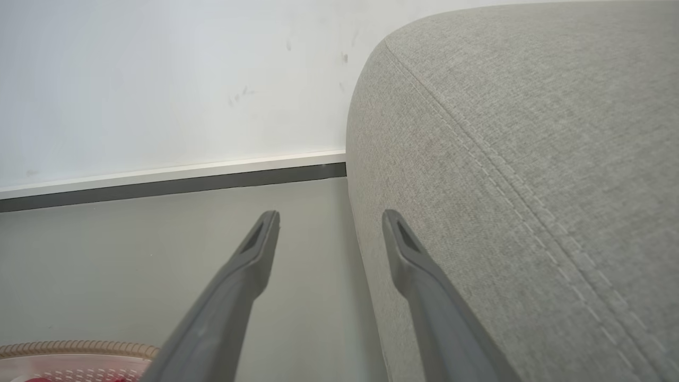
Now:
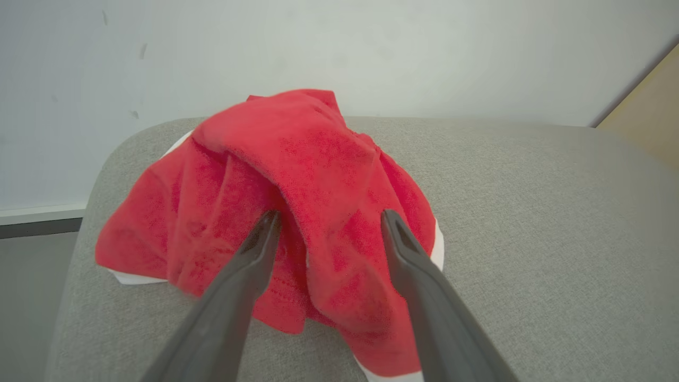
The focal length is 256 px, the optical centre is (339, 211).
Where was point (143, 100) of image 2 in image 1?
[326, 59]
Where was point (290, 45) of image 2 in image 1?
out of view
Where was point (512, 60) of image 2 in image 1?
out of view
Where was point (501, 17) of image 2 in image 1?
out of view
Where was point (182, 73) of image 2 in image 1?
[362, 27]
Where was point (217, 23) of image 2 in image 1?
out of view
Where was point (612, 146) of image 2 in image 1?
out of view
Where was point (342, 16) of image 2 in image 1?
out of view
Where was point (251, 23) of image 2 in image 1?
out of view
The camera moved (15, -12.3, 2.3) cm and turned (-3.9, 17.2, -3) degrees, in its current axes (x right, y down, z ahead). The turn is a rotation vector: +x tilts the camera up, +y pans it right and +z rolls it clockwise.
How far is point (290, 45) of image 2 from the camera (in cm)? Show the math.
Same point in image 1: out of view, so can't triangulate
Depth ≈ 34.6 cm
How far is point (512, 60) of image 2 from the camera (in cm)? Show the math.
Same point in image 1: out of view, so can't triangulate
Depth ≈ 44.3 cm
